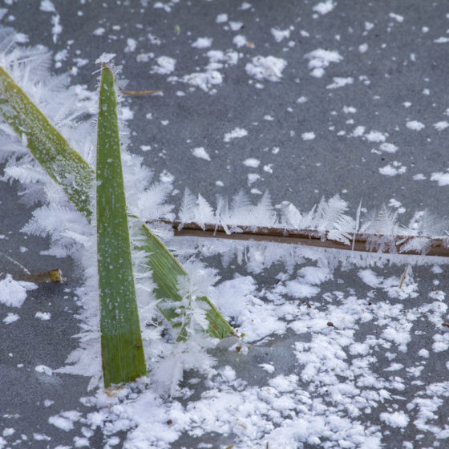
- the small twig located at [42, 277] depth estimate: 0.40 m.
